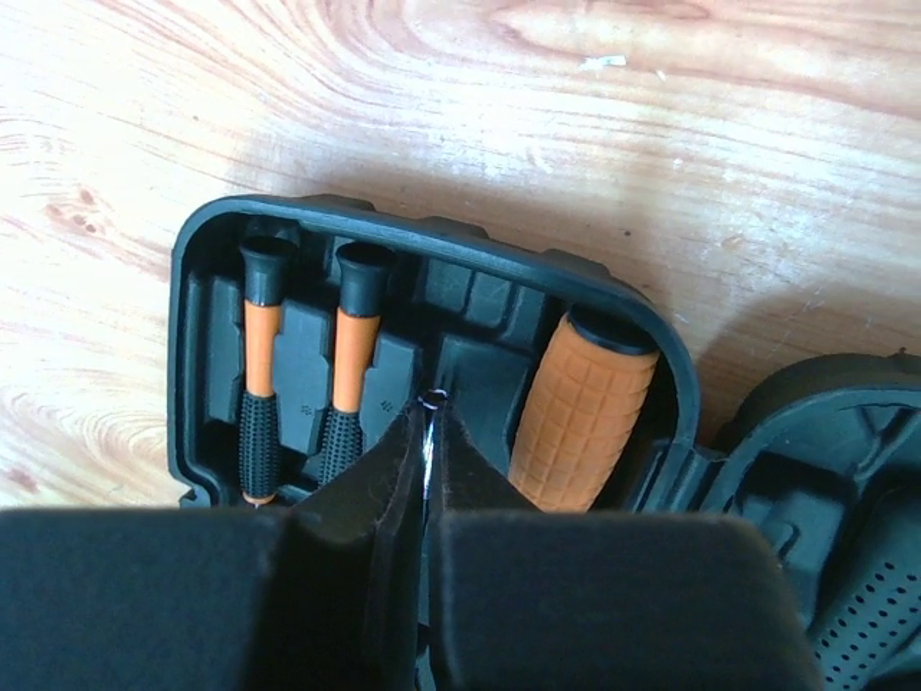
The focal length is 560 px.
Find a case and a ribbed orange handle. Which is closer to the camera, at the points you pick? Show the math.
Case: at (202, 288), depth ~ 15.5 cm
Ribbed orange handle: at (582, 411), depth ~ 12.8 cm
Comparison: 12.8 < 15.5
Closer: ribbed orange handle
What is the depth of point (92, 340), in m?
0.223
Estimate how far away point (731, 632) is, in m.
0.030
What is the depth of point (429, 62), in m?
0.139
